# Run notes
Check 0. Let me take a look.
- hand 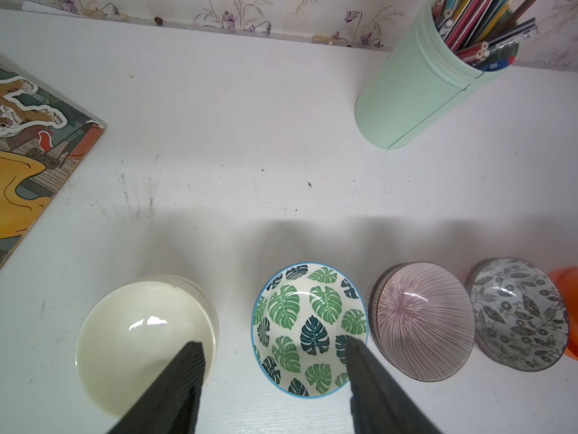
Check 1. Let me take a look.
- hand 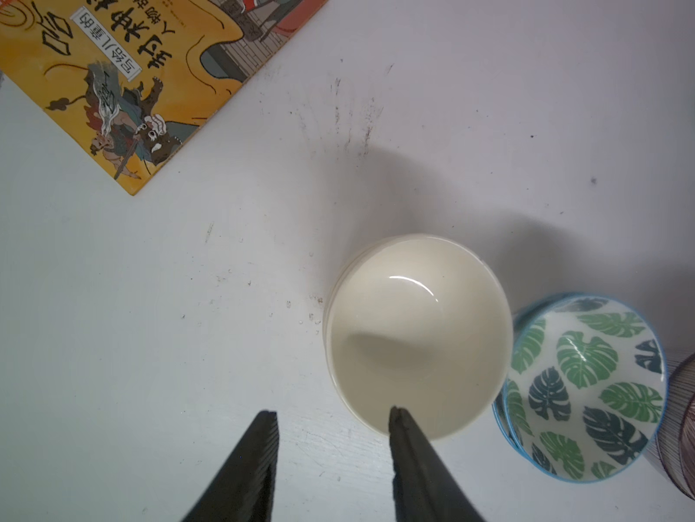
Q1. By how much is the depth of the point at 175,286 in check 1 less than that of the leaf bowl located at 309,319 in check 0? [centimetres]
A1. 5.6 cm.

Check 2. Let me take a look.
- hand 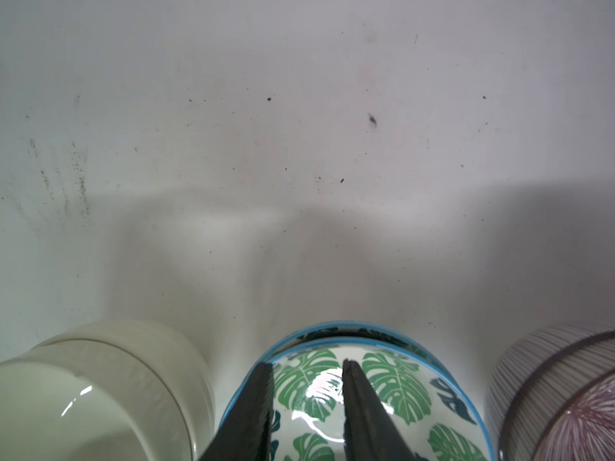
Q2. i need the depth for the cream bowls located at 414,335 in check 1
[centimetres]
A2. 22.4 cm.

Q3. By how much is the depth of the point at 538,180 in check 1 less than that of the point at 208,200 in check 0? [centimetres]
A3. 4.4 cm.

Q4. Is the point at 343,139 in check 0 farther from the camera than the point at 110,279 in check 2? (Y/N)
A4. Y.

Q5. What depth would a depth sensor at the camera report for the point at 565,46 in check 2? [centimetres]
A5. 15.3 cm.

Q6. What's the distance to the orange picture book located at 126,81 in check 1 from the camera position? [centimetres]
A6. 22.1 cm.

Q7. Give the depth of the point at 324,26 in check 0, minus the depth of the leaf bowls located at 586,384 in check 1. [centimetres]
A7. 15.9 cm.

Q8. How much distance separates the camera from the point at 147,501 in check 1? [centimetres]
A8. 23.8 cm.

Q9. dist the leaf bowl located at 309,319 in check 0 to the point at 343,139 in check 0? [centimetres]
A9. 24.7 cm.

